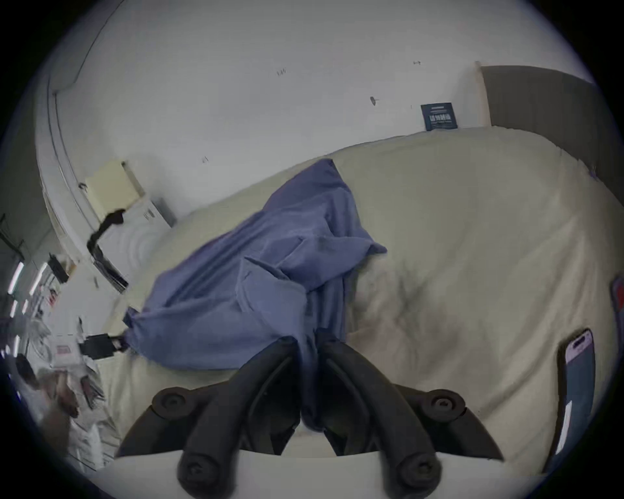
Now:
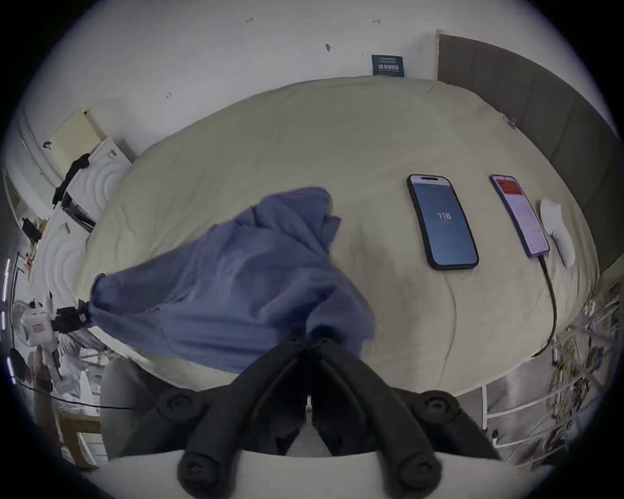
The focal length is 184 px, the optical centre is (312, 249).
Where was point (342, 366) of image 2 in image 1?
on the gripper
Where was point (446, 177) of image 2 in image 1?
out of view
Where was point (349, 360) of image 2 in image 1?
on the gripper
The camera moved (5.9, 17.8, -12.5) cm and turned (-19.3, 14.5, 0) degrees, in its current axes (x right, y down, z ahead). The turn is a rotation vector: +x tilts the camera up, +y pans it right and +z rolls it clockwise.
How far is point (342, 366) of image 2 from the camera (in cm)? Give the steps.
Match in image 1: it moves with the camera, so can't triangulate
Estimated depth ≈ 6.6 cm
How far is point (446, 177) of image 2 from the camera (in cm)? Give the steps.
Match in image 1: out of view, so can't triangulate
Estimated depth ≈ 22.8 cm
